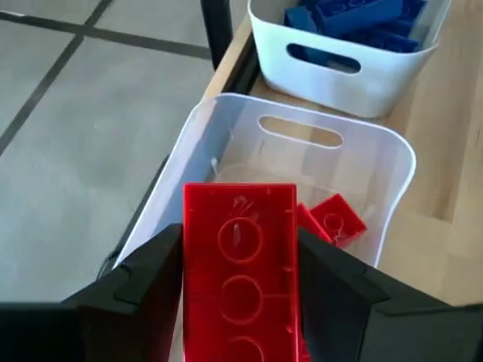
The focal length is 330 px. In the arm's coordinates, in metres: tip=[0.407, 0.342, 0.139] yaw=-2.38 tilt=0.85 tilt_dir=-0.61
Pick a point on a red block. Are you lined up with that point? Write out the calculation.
Red block: at (242, 263)
Going straight down, the gripper lands at: (237, 240)
Offset right in the image ≈ 0.002 m
Offset up in the image ≈ -0.012 m
Image right, in the arm's axes = (cos(yaw), sin(yaw)) = (cos(-2.38), sin(-2.38)) = (-0.724, -0.690)
Image up, in the arm's axes = (-sin(yaw), cos(yaw)) = (0.690, -0.724)
Move = offset right × image right + offset up × image up = 0.002 × (-0.724, -0.690) + (-0.012) × (0.690, -0.724) = (-0.010, 0.007) m
New position = tip + move = (0.407, 0.342) + (-0.010, 0.007) = (0.397, 0.349) m
Distance to move = √((-0.010)² + 0.007²) = 0.012 m
Lined up (within 0.02 m)? 0.012 < 0.02, so yes
